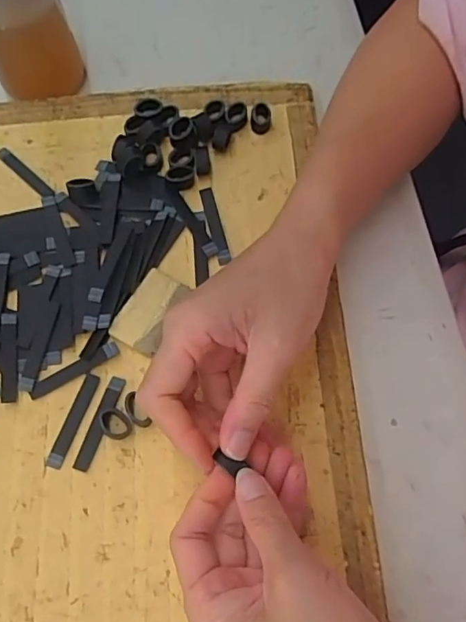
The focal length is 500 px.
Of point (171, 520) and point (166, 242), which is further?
point (166, 242)

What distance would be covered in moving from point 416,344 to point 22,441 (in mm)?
255

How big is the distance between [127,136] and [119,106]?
45 millimetres

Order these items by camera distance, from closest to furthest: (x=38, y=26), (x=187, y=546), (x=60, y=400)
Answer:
(x=187, y=546)
(x=60, y=400)
(x=38, y=26)

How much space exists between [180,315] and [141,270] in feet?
0.34

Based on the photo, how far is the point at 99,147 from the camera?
0.39 m

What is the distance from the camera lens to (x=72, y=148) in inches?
15.28

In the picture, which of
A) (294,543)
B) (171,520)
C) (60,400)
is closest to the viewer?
(294,543)

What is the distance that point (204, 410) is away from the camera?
0.27m

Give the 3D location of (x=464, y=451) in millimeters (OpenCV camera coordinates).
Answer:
(139, 85, 298)

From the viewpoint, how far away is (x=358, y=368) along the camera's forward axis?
0.33 metres

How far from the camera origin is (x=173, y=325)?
24.4 centimetres

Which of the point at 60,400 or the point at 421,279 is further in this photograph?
the point at 421,279

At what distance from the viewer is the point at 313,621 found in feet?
0.58

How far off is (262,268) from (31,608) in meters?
0.22

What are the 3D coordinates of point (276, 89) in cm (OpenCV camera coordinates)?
(3.2, -16.1, 41.9)

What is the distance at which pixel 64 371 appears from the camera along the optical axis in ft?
1.01

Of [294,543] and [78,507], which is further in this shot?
[78,507]

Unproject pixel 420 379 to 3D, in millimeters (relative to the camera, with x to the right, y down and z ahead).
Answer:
(119, 45, 321)

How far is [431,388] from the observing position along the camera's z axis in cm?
31.9

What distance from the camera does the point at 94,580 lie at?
25.2 centimetres

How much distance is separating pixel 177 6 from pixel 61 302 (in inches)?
11.62

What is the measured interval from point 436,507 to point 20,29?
41.9 cm
